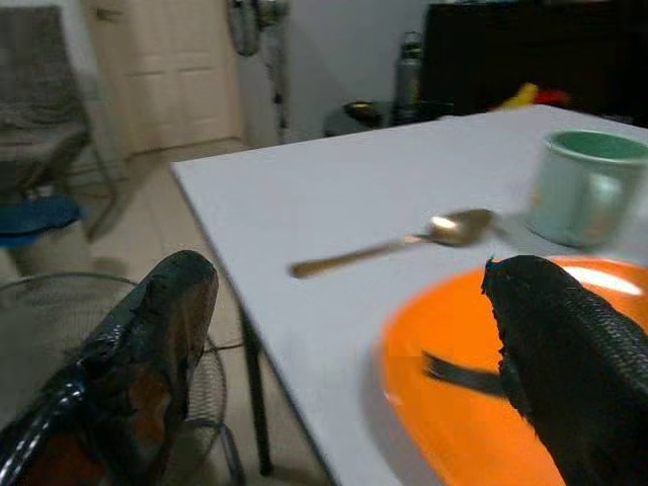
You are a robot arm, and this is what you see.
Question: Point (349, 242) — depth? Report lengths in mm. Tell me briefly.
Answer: From the viewpoint of this photo, point (349, 242) is 359 millimetres away.

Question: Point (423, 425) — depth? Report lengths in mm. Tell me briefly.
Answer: From the viewpoint of this photo, point (423, 425) is 194 millimetres away.

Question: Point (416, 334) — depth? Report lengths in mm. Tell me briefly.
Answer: From the viewpoint of this photo, point (416, 334) is 246 millimetres away.

